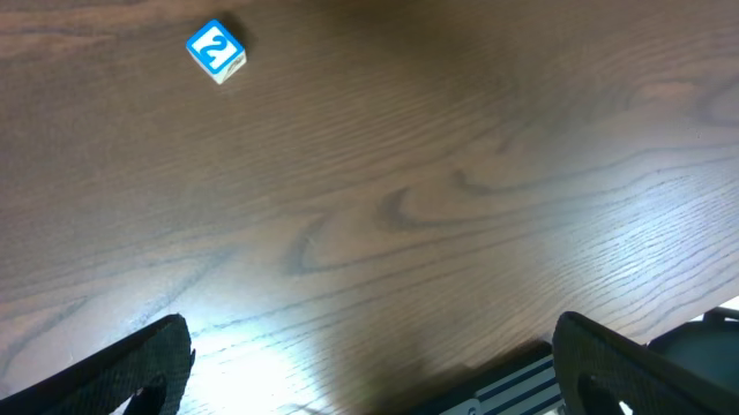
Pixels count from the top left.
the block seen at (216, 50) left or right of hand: Left
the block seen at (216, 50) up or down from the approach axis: Up
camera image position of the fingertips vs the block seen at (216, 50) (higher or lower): Lower
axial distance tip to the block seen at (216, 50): 21.7 centimeters
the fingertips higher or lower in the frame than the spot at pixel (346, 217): Lower
